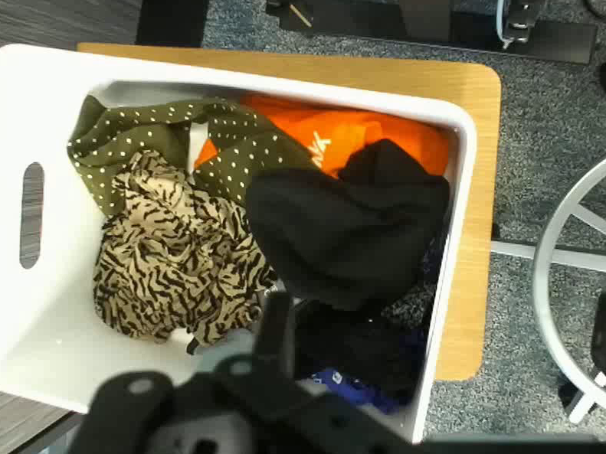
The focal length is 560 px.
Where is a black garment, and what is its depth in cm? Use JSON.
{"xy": [353, 343], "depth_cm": 49.8}
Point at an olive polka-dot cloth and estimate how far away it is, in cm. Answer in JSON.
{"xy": [121, 130], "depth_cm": 53.7}
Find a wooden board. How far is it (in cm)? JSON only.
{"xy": [458, 83], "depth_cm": 52.8}
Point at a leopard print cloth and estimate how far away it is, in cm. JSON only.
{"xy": [182, 275], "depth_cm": 54.3}
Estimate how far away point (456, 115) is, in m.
0.376
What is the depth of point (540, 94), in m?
1.134
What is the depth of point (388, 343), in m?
0.484
